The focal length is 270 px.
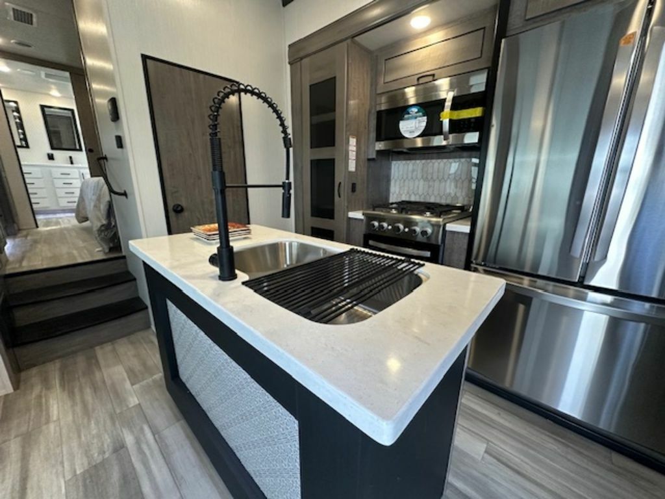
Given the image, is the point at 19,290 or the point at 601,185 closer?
the point at 601,185

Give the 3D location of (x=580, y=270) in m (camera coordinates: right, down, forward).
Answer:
(1.14, 0.10, 1.25)

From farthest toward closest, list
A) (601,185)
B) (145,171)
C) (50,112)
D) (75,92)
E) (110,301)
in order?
(50,112) → (75,92) → (110,301) → (145,171) → (601,185)

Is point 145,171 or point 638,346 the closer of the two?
point 638,346

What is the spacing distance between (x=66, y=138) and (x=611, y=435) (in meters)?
9.62

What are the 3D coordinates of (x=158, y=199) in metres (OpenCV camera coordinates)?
(-1.33, -0.38, 2.08)

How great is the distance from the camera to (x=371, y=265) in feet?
3.27

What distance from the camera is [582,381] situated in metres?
1.32

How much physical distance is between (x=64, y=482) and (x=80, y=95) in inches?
224

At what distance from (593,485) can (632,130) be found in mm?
1490

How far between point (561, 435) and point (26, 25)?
6.27 meters

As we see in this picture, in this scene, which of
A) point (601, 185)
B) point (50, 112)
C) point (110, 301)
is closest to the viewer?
point (601, 185)

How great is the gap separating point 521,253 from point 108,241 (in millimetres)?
3637

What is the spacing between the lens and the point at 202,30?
2.12m

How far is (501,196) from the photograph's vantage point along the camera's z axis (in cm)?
143

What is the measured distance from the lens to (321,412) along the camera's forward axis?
0.53 meters

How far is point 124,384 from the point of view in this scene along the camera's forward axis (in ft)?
5.66

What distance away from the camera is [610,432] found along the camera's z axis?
1.31 meters

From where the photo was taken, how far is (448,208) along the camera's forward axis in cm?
212

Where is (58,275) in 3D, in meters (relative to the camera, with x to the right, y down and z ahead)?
(-2.33, 0.22, 2.31)

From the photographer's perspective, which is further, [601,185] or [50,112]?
[50,112]

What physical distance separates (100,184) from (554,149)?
3919 millimetres

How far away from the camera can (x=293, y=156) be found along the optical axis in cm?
272
